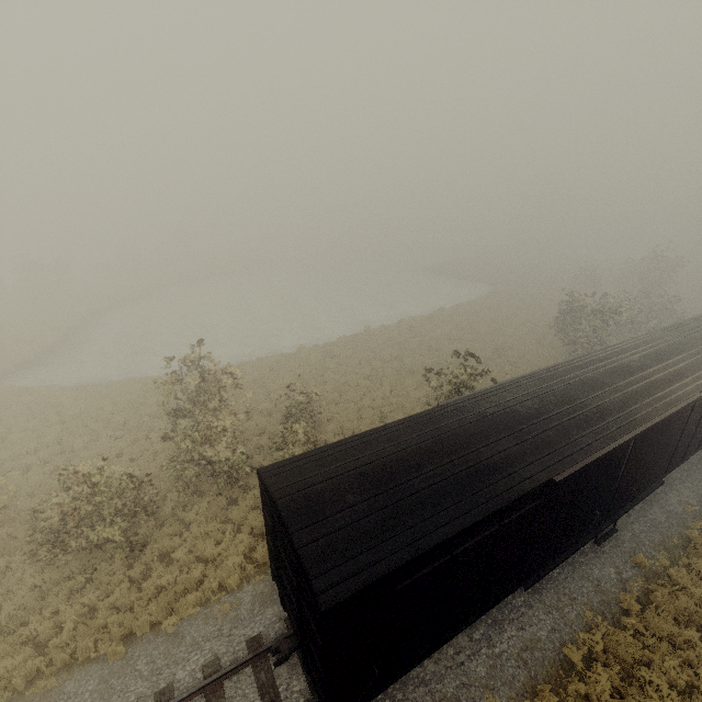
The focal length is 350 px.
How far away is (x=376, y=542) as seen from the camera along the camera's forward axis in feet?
19.9

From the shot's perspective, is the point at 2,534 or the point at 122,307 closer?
the point at 2,534

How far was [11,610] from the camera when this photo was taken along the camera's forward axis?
32.4ft

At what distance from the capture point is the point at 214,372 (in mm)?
14266

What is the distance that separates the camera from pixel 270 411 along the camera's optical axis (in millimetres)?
20188

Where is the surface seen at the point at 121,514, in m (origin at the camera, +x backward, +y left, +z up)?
(-12.02, 7.87, -5.62)

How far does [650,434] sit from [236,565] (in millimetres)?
13123

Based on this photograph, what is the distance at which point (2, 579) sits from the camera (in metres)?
10.9

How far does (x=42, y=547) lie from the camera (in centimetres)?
1031

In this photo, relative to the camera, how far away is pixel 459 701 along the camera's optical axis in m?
8.00

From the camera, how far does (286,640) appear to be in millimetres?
7852

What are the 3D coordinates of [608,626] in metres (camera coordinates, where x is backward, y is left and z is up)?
(-9.59, -7.03, -7.54)

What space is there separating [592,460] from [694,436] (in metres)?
8.42

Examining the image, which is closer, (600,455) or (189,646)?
(600,455)

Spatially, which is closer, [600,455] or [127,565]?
[600,455]

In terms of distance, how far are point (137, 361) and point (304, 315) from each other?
56.1ft

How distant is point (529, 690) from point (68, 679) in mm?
11065

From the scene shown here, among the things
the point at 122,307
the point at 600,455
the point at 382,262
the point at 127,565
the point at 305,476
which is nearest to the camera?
the point at 305,476

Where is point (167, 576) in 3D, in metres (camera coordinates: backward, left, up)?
(-10.60, 5.55, -6.81)

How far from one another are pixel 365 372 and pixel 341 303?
21.6m

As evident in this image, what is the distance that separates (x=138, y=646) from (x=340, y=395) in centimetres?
1451

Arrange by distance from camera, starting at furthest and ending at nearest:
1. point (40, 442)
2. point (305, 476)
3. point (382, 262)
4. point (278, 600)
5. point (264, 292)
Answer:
1. point (382, 262)
2. point (264, 292)
3. point (40, 442)
4. point (278, 600)
5. point (305, 476)

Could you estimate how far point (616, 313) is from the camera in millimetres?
23000
